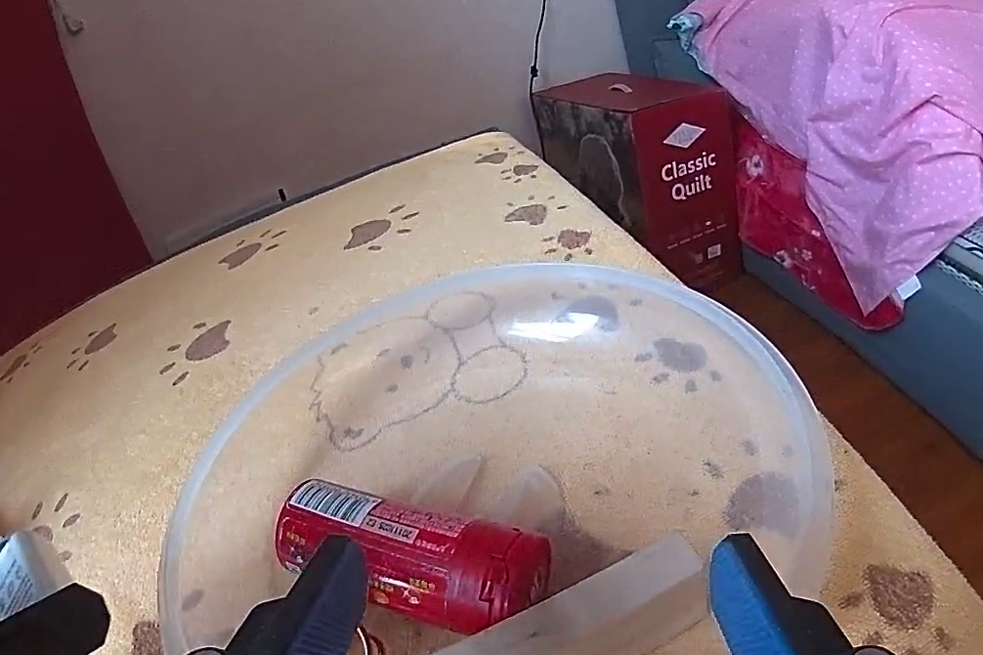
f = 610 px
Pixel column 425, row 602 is 0.023 meters above the tabletop.
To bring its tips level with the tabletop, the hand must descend 0.053 meters.
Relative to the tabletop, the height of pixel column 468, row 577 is 0.029 meters.
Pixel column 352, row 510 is 0.033 meters above the tabletop.
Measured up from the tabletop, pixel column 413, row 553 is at 0.031 meters.
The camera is 0.164 meters above the tabletop.
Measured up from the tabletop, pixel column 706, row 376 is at 0.000 meters.
